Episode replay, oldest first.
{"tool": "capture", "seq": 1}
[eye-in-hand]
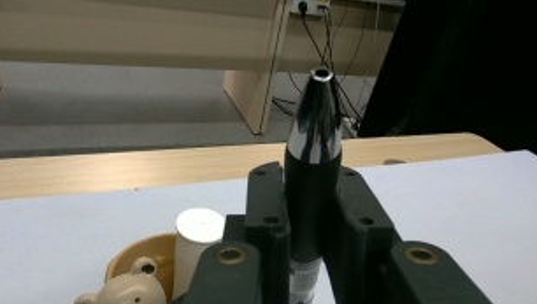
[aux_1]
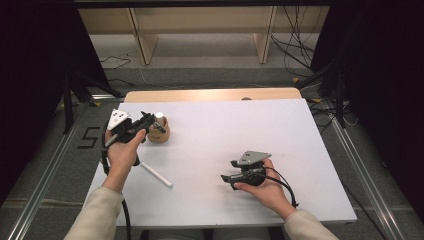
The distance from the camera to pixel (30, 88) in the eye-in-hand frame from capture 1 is 1.9 m.
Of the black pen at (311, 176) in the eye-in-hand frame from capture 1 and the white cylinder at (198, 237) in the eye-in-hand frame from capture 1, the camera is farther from the white cylinder.
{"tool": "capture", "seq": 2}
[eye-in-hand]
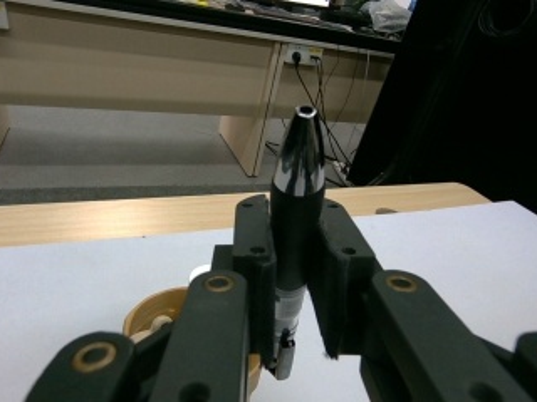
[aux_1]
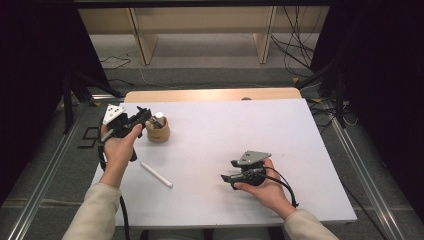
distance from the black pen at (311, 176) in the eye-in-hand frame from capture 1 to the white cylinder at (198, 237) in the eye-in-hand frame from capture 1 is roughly 0.1 m
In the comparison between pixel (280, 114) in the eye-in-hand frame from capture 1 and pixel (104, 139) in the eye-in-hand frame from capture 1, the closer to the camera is pixel (104, 139) in the eye-in-hand frame from capture 1.
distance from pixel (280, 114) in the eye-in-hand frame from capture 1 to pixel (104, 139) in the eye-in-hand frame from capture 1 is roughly 0.9 m
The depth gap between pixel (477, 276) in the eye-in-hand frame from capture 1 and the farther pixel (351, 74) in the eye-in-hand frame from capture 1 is 1.5 m.
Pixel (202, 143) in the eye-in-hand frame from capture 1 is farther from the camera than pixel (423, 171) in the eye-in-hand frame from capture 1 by 1.2 m.
